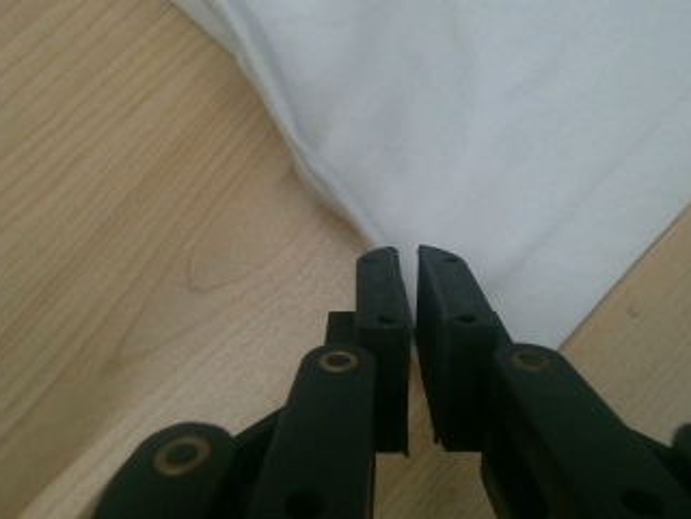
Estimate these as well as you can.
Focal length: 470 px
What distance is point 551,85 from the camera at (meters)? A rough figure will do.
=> ~0.14 meters.
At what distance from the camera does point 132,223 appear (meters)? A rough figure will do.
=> ~0.14 meters.
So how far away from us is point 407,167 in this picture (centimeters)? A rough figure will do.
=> ~12 centimeters.
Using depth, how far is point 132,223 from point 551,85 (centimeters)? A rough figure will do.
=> ~13 centimeters.
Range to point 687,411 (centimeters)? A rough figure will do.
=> ~11 centimeters.
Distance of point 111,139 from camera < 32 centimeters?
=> Yes.
